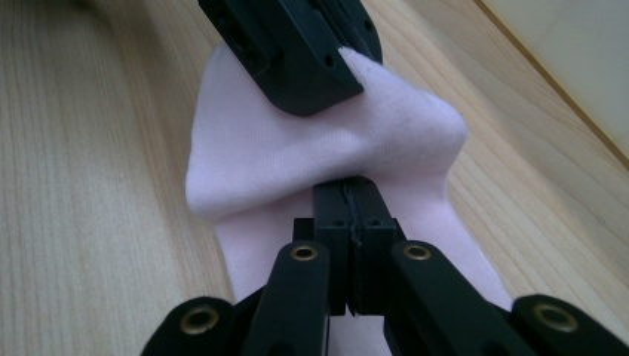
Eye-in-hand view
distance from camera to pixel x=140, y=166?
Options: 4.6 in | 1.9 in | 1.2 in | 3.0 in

4.6 in

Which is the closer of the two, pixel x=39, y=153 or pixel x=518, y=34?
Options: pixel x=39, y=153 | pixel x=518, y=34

pixel x=39, y=153

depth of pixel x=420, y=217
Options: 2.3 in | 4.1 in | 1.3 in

4.1 in

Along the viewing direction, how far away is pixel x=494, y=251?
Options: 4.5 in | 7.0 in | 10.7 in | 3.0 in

4.5 in

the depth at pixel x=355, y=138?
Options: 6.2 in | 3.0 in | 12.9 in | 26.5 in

3.0 in

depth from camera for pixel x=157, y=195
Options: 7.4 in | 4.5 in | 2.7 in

4.5 in

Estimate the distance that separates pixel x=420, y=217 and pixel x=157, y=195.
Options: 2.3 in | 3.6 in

3.6 in

